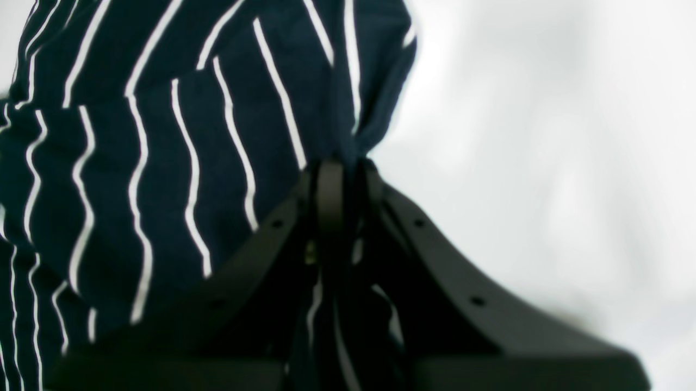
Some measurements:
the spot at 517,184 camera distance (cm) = 10.0
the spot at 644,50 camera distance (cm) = 9.5
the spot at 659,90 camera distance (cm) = 9.3
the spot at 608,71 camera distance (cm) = 9.8
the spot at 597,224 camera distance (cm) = 9.3
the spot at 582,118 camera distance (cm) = 9.8
